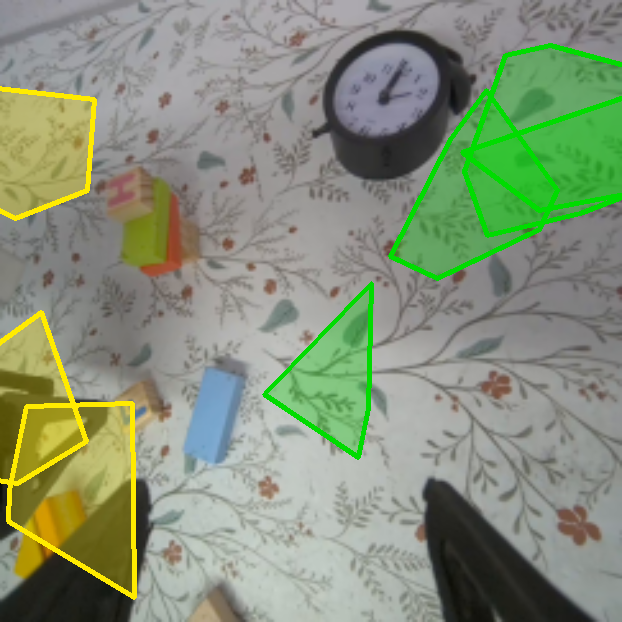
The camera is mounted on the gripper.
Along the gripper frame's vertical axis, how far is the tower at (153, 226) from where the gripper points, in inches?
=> Just 0.8 inches up.
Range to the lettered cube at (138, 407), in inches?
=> 11.0 inches or so.
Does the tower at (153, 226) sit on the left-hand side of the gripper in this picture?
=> Yes
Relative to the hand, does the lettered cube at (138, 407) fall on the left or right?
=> Left, judging by the image.
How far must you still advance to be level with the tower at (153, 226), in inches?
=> Around 7.5 inches to go.
